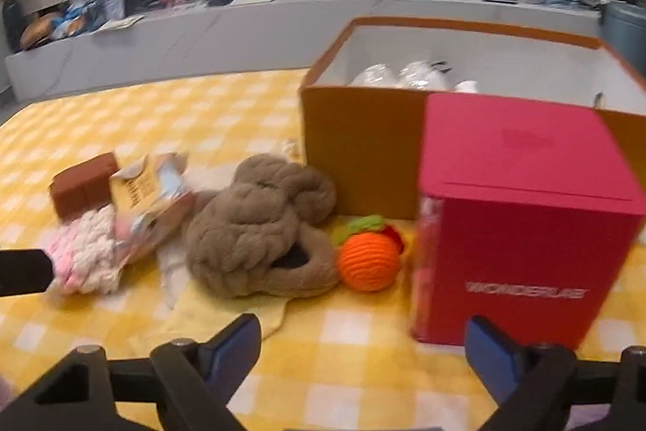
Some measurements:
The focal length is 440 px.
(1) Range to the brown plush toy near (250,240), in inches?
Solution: 10.0 in
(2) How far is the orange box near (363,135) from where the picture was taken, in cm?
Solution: 29.4 cm
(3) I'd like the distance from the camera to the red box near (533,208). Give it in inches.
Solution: 6.7 in
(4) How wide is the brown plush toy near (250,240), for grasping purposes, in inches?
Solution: 3.4 in
